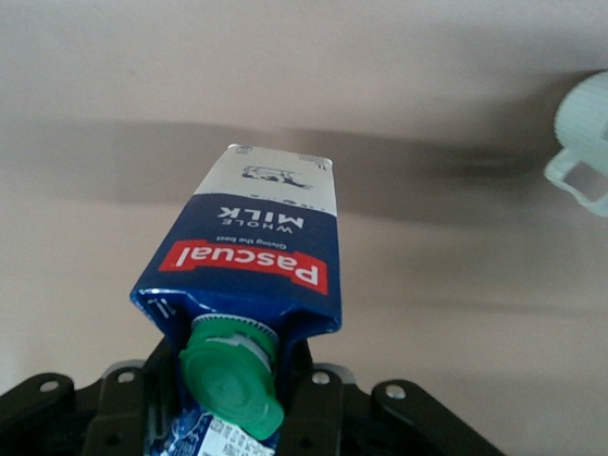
Could you check which is nearer to the camera, the round green cap or the small handle?
Answer: round green cap
the round green cap, width
(in mm)
Answer: 29
